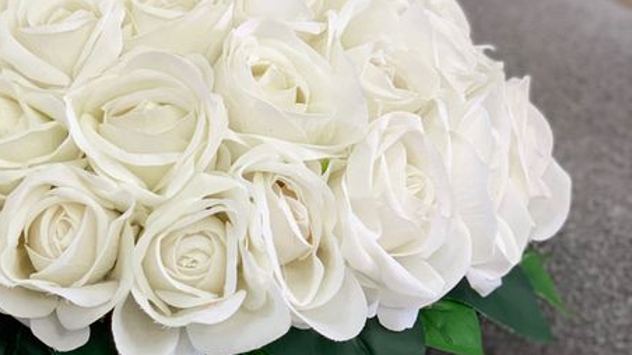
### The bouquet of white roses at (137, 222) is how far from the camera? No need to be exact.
71 cm.

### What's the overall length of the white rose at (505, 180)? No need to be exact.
7 cm.

